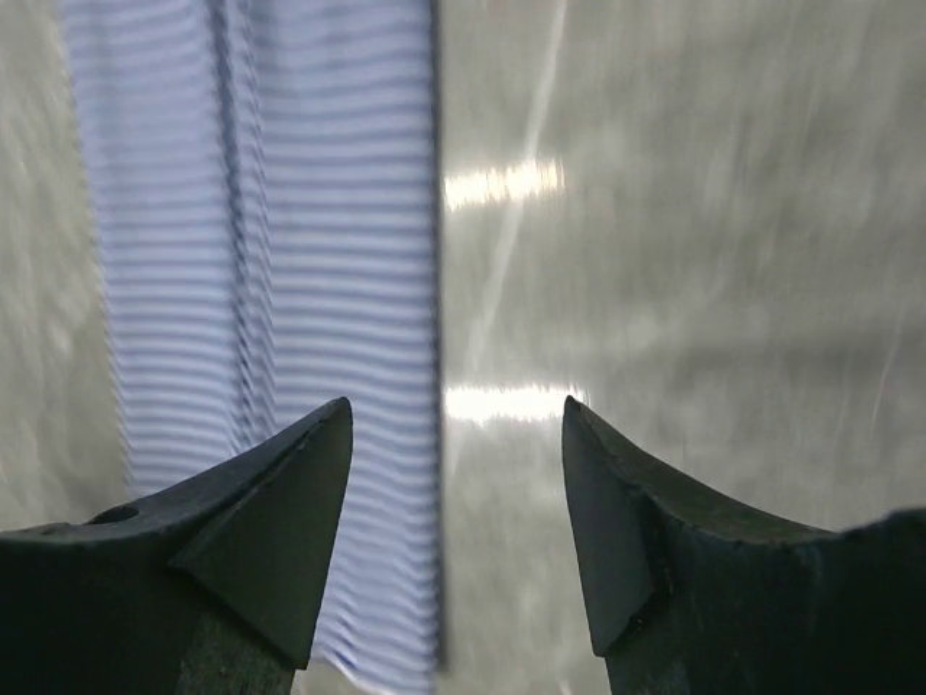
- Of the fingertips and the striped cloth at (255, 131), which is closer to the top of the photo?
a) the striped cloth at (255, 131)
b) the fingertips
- a)
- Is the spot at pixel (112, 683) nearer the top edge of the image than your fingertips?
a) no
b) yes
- a)
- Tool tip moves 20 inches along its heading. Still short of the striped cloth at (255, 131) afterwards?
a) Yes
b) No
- b)
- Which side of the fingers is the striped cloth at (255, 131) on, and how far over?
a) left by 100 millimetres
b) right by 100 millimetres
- a)
